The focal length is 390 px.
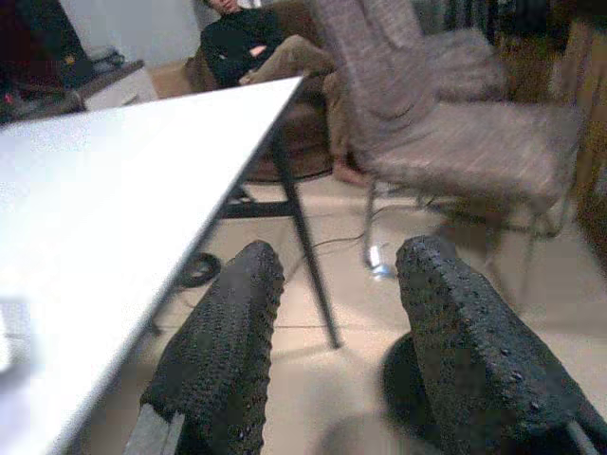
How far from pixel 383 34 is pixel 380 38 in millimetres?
18

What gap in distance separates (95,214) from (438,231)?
1100 millimetres

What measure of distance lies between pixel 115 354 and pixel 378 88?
0.903 metres

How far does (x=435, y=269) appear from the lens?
0.077 meters

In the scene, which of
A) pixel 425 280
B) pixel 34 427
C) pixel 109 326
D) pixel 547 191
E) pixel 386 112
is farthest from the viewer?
pixel 386 112

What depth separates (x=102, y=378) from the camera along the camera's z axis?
253mm

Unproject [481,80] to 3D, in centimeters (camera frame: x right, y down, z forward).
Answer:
(56.5, -46.8, 121.7)

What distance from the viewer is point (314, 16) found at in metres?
0.885

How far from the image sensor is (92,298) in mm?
315

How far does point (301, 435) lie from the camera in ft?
2.888

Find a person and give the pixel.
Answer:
(257, 44)

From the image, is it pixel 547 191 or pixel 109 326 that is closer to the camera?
pixel 109 326

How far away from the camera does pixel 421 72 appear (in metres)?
1.106

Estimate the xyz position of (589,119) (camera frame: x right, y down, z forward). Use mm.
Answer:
(828, -312, 1107)

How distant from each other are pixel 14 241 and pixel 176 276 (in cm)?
22.6

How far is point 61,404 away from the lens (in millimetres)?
240

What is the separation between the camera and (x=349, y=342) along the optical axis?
3.413 feet

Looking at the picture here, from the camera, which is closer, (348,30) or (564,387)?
(564,387)
